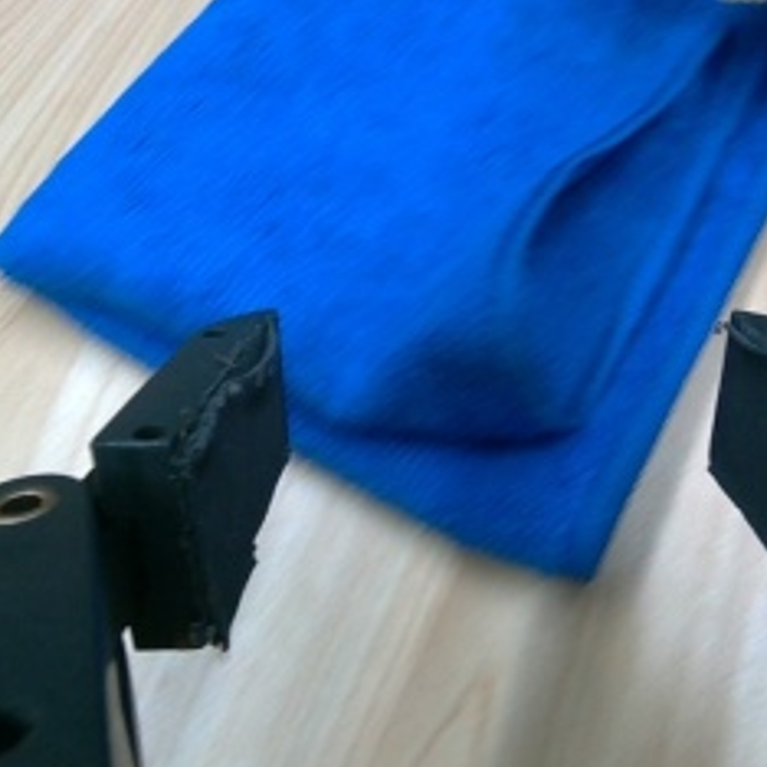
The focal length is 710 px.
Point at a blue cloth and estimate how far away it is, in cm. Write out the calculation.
Pixel: (463, 172)
Edges: (165, 54), (714, 320)
Span in the image = sqrt((714 - 165)**2 + (320 - 54)**2) = 610 px
Physical span ~ 15.4 cm
Depth = focal length * physical span / span in the image = 710 * 15.4 / 610 = 17.9 cm
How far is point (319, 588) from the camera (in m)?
0.141
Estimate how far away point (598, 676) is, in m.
0.130
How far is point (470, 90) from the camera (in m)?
0.176
